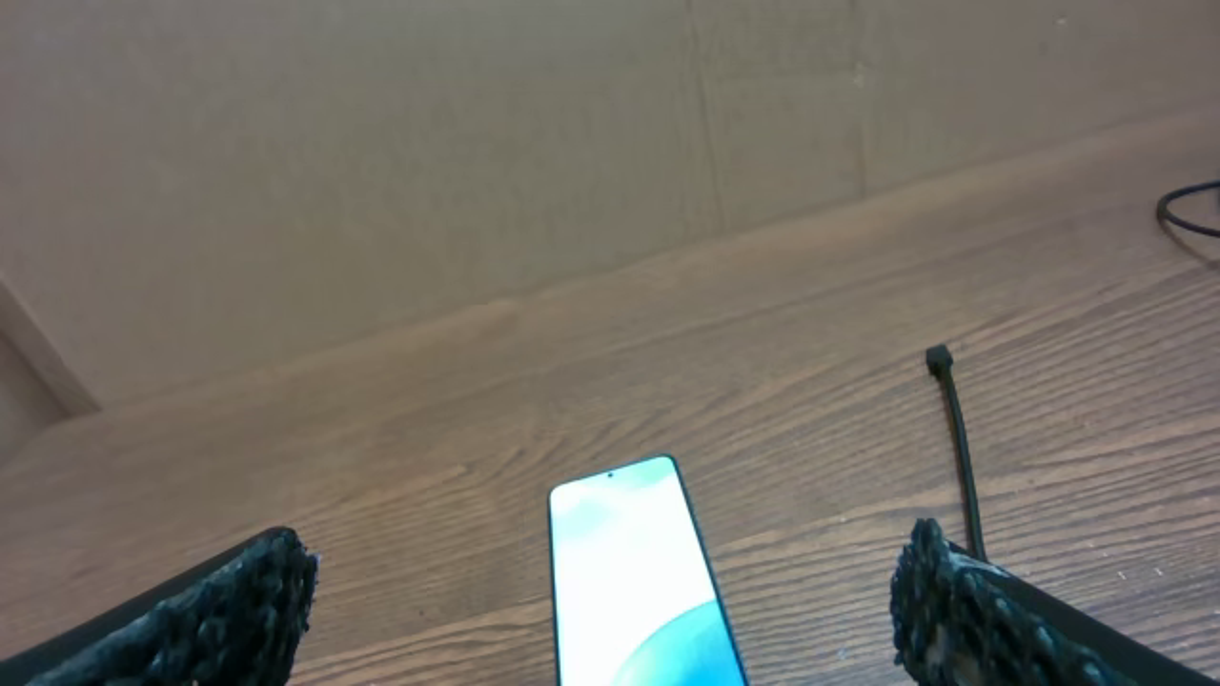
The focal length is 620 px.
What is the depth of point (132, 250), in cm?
57.2
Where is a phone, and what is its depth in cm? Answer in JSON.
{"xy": [641, 620], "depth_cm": 26.7}
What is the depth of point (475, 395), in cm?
47.8
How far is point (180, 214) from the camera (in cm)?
56.2
